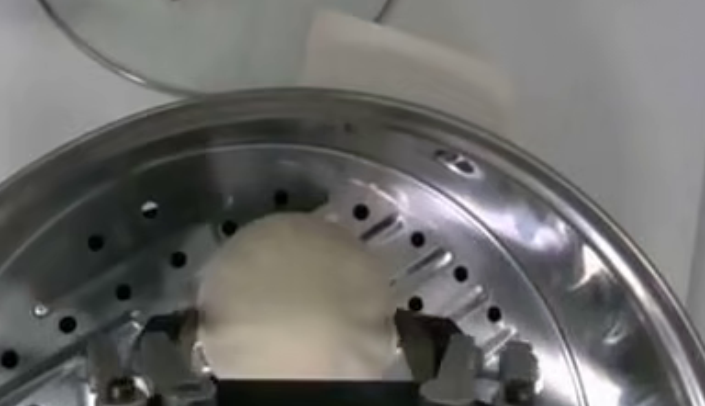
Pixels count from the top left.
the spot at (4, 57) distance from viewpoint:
36.8 cm
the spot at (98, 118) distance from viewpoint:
38.1 cm
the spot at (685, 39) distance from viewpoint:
53.5 cm
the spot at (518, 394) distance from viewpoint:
16.2 cm
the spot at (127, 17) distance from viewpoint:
39.0 cm
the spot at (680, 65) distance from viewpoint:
53.1 cm
